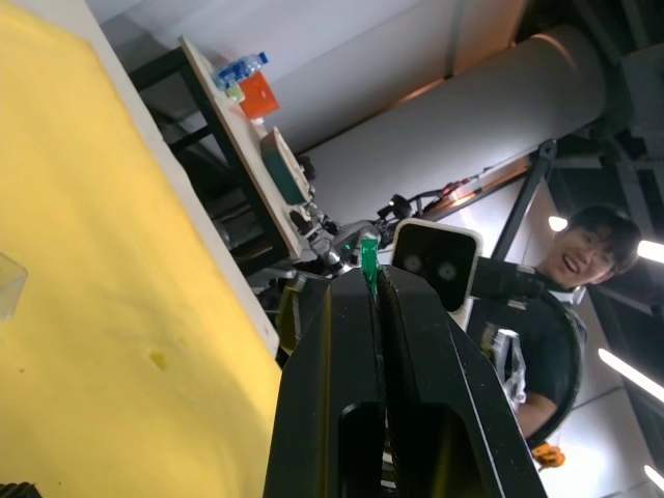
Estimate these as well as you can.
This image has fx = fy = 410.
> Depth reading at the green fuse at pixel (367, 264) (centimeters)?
9.7
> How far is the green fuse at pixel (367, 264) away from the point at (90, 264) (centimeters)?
27.0
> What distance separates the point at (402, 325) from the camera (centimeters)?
7.0
